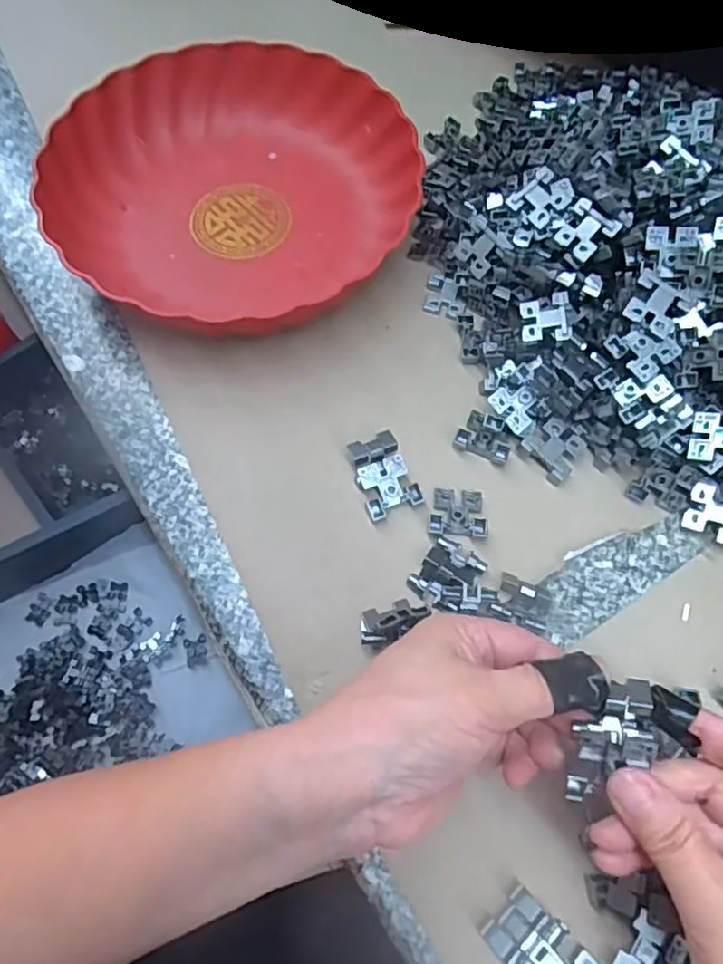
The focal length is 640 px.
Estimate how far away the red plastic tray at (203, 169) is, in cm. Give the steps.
Opposite edges: (32, 186), (422, 186)
Physical size: about 26.6 cm
Apparent size = 422 - 32 = 390 px
Depth = focal length * physical size / apparent size = 640 * 26.6 / 390 = 43.7 cm
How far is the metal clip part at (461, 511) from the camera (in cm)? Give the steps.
Opposite edges: (428, 521), (487, 521)
Physical size: about 3.4 cm
Apparent size = 487 - 428 = 59 px
Depth = focal length * physical size / apparent size = 640 * 3.4 / 59 = 36.9 cm
